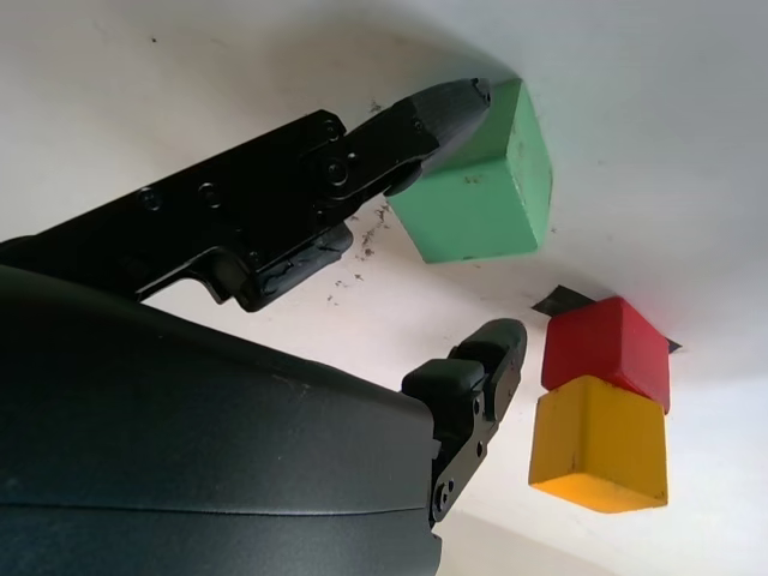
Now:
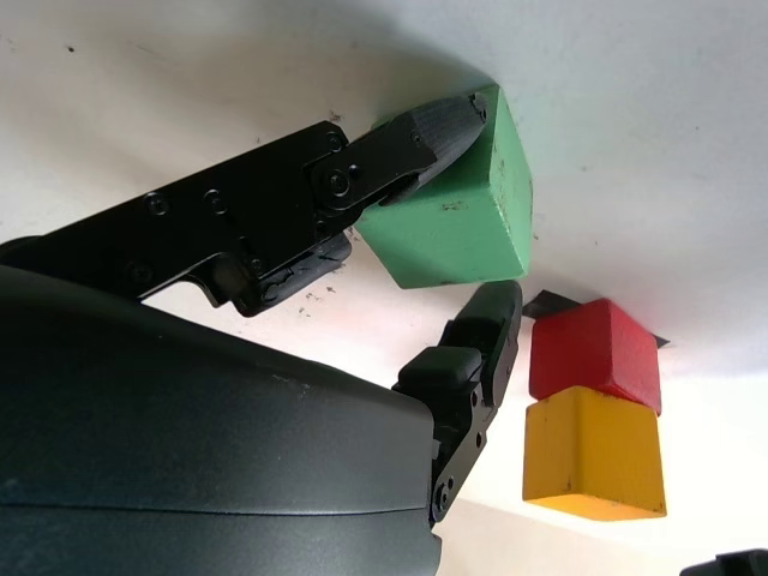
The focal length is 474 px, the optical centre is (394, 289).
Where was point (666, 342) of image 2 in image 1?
[678, 347]
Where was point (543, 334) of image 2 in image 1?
[557, 329]
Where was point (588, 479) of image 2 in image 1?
[592, 461]
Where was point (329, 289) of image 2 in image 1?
[357, 277]
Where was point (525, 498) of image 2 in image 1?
[530, 482]
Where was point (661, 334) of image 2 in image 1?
[674, 337]
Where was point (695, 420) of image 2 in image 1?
[708, 434]
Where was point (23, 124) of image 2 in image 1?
[99, 105]
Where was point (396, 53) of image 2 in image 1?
[433, 48]
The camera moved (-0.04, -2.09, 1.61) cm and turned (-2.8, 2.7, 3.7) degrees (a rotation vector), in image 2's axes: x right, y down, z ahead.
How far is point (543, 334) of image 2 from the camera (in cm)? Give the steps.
Match in image 1: (557, 329)
Lens distortion: small
With the camera's turn undone = (557, 329) rotated by (2.8, -2.7, -3.7) degrees = (534, 296)
Disparity in y = 296 - 334 = -38 px
Pixels from centre = 296 - 289 = 7 px
Depth = (focal length * move down - pixels from centre * move ahead) / disparity = (474 * (-2.09) - 7 * 1.61) / (-38) = (-990.66 - 11.27) / (-38) = -1001.93 / (-38) = 26.4 cm
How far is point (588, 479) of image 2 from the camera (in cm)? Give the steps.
Match in image 1: (592, 461)
Lens distortion: small
With the camera's turn undone = (592, 461) rotated by (2.8, -2.7, -3.7) degrees = (573, 420)
Disparity in y = 420 - 479 = -59 px
Pixels from centre = 420 - 289 = 131 px
Depth = (focal length * move down - pixels from centre * move ahead) / disparity = (474 * (-2.09) - 131 * 1.61) / (-59) = (-990.66 - 210.91) / (-59) = -1201.57 / (-59) = 20.4 cm
